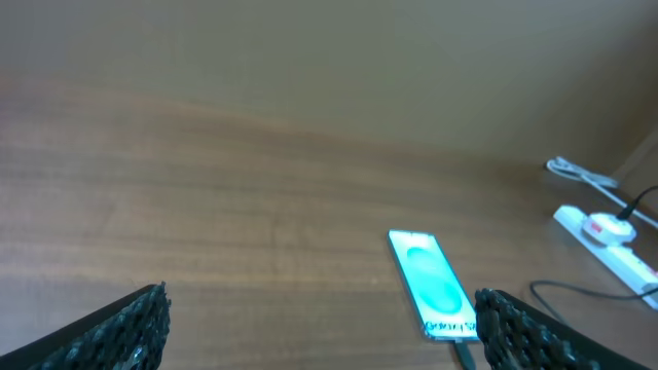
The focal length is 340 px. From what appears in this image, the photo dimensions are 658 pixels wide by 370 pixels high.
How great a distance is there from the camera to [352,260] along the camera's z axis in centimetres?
37.3

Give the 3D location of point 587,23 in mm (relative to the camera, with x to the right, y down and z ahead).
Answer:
(503, -318, 643)

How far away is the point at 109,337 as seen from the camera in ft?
0.236

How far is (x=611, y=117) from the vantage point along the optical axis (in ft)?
2.603

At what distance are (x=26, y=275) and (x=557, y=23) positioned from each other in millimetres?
859

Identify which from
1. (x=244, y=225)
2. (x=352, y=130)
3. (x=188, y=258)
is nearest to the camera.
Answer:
(x=188, y=258)

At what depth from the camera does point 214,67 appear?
0.559 m

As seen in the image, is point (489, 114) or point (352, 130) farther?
point (489, 114)

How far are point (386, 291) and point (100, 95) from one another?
521 mm

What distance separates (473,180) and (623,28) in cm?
43.8

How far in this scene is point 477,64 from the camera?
0.649m

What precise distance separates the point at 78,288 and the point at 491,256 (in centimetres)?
46.4

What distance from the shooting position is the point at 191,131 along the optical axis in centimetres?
50.7

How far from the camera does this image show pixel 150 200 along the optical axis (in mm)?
362

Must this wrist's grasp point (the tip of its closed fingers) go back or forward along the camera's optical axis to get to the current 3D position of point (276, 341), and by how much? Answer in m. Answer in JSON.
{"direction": "forward", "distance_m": 0.175}

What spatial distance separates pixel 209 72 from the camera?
0.563 meters

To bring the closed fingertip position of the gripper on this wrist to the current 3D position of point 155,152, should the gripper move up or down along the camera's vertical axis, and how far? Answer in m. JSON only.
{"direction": "up", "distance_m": 0.078}

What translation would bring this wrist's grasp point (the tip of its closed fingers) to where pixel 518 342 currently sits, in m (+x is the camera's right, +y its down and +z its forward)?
(0.046, 0.004, -0.016)

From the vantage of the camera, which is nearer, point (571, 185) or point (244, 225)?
point (244, 225)

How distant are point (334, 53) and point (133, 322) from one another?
1.881 ft

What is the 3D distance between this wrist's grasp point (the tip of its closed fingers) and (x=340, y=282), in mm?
256

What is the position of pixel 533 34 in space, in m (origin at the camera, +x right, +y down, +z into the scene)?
(0.392, -0.292, 0.635)

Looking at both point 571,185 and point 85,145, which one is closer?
point 85,145

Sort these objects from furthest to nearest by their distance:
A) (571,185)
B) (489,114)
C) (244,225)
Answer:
(571,185) → (489,114) → (244,225)

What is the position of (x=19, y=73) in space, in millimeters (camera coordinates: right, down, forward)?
(-475, -172, 505)

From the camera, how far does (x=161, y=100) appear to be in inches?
22.15

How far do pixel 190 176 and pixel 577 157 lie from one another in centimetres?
92.4
